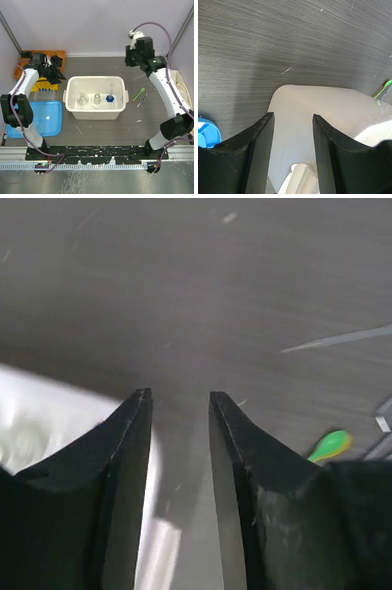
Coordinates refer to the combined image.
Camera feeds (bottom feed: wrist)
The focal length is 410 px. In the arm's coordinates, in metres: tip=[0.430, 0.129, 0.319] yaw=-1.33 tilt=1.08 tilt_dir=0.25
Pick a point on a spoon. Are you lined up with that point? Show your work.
Spoon: pixel (328, 445)
Spot straight below the gripper: (191, 423)
Gap right in the image ≈ 0.143 m
Gap up in the image ≈ -0.024 m
Image right, in the arm's axes = (cos(yaw), sin(yaw)) = (cos(-1.33), sin(-1.33)) = (0.238, -0.971)
Image up, in the arm's axes = (-sin(yaw), cos(yaw)) = (0.971, 0.238)
Move = gap right × image right + gap up × image up = 0.143 × (0.238, -0.971) + (-0.024) × (0.971, 0.238) = (0.011, -0.145) m
Goal = tip + move = (0.430, 0.129) + (0.011, -0.145) = (0.441, -0.016) m
Length of the move = √(0.011² + (-0.145)²) = 0.145 m
Lined up (within 0.02 m)? 0.145 ≥ 0.02, so no
